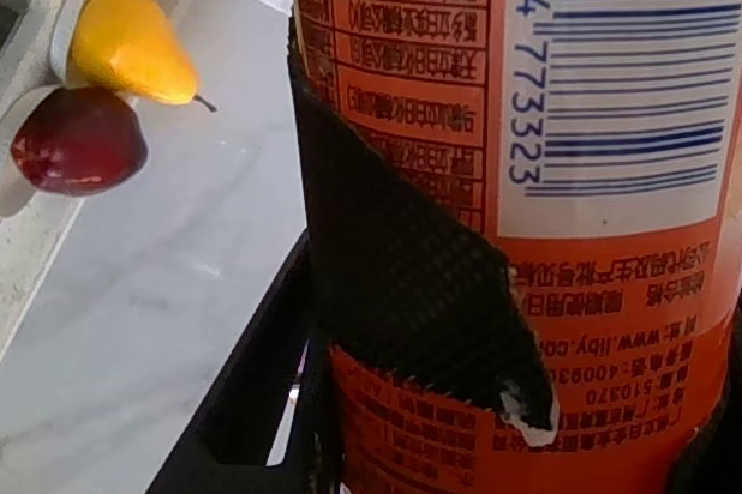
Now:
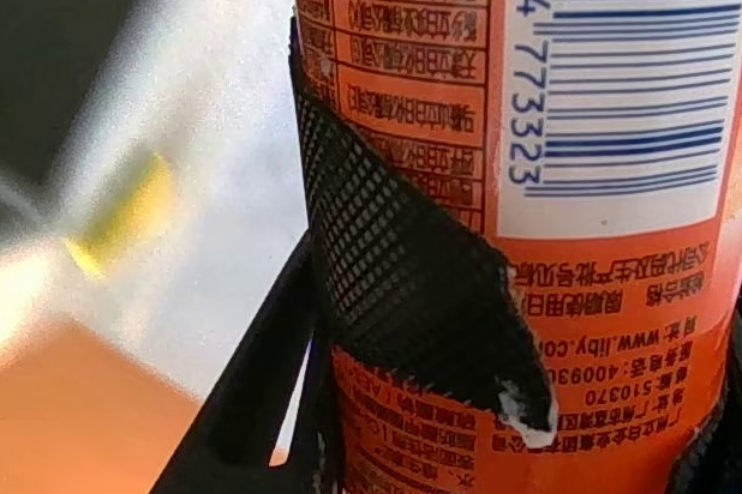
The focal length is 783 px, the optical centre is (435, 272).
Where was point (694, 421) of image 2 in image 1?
on the gripper
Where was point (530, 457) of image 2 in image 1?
moved
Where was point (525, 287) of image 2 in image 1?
moved
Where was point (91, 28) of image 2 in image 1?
out of view
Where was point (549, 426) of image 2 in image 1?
moved
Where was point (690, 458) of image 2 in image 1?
on the gripper
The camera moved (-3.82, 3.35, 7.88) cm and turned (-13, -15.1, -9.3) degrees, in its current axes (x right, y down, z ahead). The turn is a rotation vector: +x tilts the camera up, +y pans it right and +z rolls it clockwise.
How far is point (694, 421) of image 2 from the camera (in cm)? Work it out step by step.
Same point in image 1: it moves with the camera, so can't triangulate
Depth by eye: about 9.3 cm
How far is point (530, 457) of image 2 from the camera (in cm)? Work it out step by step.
Same point in image 1: it moved, so can't triangulate
Depth by eye: about 8.8 cm
